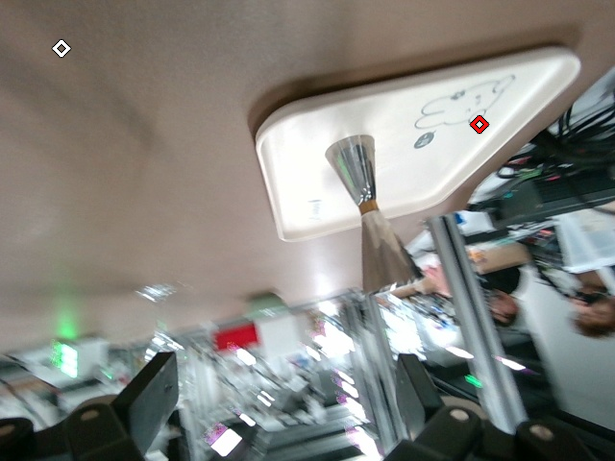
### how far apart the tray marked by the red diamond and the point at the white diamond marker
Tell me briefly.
About 29.6 centimetres apart.

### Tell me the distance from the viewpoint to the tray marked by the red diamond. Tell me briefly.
31.5 centimetres.

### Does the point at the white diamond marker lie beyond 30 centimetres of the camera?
nope

